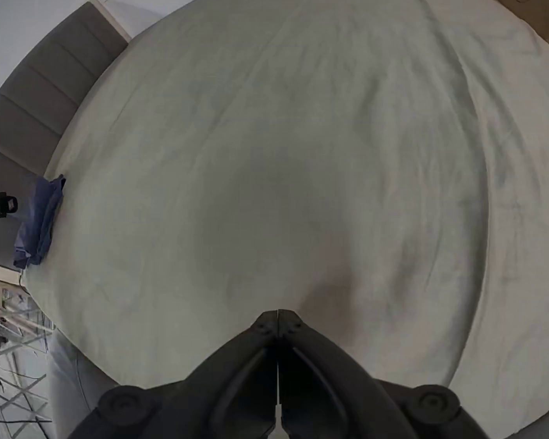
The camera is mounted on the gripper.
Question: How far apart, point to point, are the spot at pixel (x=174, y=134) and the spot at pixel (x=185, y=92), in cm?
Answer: They're about 7.7 cm apart.

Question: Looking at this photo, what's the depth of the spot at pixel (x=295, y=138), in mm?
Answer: Somewhere near 162 mm.

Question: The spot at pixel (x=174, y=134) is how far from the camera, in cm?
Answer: About 21.4 cm from the camera.

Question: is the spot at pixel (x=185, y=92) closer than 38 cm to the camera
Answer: yes

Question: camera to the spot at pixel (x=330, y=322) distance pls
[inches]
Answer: Its depth is about 4.5 in.

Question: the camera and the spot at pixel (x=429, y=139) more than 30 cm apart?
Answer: no

